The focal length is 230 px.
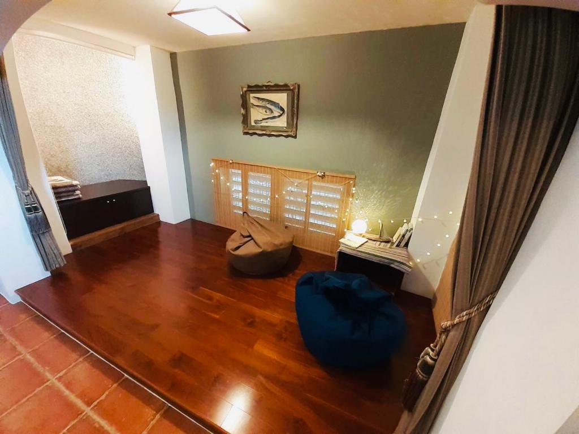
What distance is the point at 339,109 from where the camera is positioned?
2.19 metres

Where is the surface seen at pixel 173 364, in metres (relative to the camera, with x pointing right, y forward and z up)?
(-0.72, 1.45, -0.92)

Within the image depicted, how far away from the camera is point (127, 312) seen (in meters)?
1.80

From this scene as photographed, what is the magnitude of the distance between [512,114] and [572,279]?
1.54 ft

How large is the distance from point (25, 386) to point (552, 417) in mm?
2362

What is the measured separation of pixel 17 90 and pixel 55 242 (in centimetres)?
128

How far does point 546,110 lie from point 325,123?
1.78m

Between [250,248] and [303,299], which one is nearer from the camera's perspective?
[303,299]

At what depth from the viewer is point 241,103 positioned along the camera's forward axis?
255 cm

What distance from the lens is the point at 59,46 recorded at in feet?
8.94

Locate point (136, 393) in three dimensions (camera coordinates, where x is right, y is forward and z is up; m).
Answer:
(-0.90, 1.36, -1.03)

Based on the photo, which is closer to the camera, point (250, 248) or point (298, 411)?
point (298, 411)

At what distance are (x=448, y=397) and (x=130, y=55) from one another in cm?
388

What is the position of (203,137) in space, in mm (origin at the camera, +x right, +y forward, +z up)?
(-1084, 2943, 1005)

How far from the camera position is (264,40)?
223 centimetres

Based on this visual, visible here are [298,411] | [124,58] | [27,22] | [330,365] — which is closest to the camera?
[298,411]

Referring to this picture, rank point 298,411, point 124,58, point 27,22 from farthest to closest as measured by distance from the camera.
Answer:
point 124,58
point 27,22
point 298,411

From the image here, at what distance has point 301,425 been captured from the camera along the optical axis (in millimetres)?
1189

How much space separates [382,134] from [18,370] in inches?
123

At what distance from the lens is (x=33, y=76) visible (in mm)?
2604

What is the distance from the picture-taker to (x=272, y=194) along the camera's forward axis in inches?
109

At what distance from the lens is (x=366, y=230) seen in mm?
2420

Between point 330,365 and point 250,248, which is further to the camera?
point 250,248
